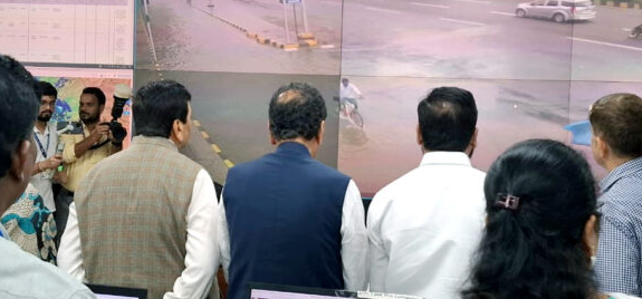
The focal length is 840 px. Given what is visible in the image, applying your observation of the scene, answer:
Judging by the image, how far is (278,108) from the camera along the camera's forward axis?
2682mm

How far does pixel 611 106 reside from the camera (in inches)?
99.6

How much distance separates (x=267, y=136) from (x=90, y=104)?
0.96 m

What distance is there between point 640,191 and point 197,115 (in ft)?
8.73

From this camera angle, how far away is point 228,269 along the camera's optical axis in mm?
2692

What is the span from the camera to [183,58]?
4.56 metres

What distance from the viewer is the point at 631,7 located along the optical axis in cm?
421

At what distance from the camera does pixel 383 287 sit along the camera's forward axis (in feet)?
8.54

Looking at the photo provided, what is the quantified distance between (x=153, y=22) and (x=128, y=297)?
2.95 m

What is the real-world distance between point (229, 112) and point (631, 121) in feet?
8.11

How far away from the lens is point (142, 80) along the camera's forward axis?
4.57 meters

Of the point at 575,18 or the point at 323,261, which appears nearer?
the point at 323,261

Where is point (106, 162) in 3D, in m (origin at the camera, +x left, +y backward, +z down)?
(0.69, -2.70, 0.04)

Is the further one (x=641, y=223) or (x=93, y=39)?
(x=93, y=39)

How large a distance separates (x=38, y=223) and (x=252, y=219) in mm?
1106

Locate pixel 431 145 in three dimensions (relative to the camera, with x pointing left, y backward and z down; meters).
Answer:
(-0.34, -2.58, -0.01)

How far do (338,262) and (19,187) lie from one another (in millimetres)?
1610

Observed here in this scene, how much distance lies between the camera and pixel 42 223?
10.7ft

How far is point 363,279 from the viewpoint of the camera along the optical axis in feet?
8.63

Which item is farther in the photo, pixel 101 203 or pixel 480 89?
pixel 480 89

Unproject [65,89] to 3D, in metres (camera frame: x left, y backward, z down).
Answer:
(1.40, -4.56, -0.33)
